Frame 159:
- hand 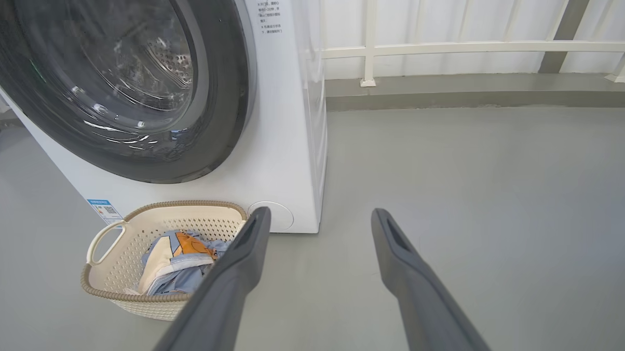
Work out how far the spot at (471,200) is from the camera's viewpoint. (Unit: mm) 660 mm
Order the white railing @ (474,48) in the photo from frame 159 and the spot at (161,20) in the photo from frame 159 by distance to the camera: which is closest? the spot at (161,20) in the photo from frame 159
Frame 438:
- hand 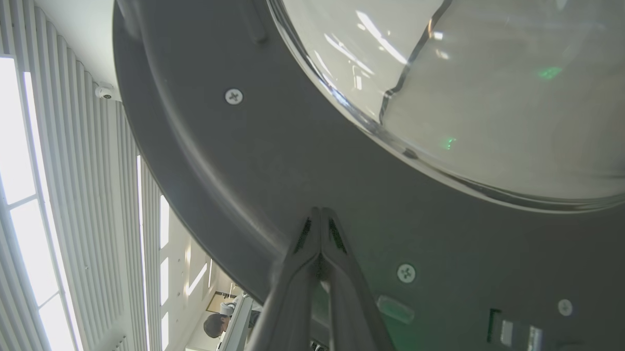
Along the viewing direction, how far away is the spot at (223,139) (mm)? 109 mm
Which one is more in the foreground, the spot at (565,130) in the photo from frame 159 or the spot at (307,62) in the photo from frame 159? the spot at (307,62) in the photo from frame 159
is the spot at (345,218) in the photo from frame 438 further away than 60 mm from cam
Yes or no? yes
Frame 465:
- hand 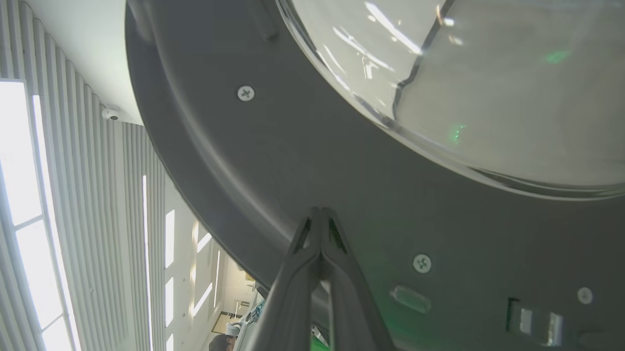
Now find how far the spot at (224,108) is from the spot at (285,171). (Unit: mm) 42 mm
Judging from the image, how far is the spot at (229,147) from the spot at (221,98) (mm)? 24 mm
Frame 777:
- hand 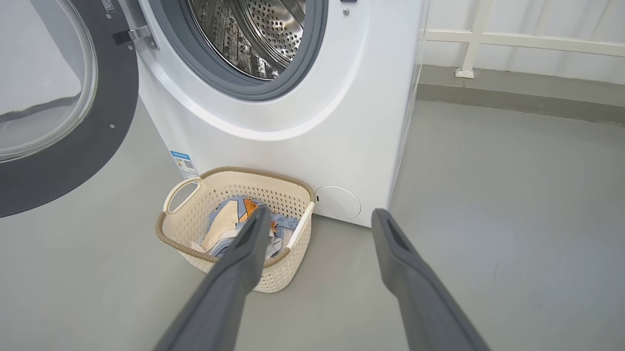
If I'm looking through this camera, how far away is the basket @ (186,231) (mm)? 531 mm
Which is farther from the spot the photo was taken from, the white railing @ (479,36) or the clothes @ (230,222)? the white railing
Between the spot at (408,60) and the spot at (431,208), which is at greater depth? the spot at (431,208)
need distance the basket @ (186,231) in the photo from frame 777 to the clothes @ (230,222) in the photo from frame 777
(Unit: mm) 108 mm
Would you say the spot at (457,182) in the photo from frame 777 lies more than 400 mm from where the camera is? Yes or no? yes
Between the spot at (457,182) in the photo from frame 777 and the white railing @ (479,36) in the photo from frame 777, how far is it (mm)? 618 mm
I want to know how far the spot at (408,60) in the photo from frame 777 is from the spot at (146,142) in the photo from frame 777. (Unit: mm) 965 mm
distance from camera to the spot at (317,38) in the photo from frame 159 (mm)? 555 mm
